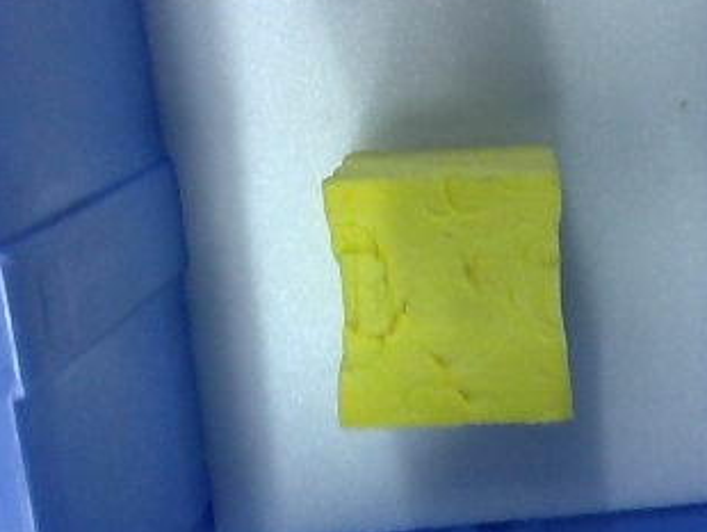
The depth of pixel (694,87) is 28.7 cm.
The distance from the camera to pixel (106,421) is 26.2 cm.
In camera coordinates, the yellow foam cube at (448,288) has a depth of 25.1 cm.
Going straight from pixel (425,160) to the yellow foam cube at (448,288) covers 4.0 cm.
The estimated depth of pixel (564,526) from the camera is 32.8 cm.
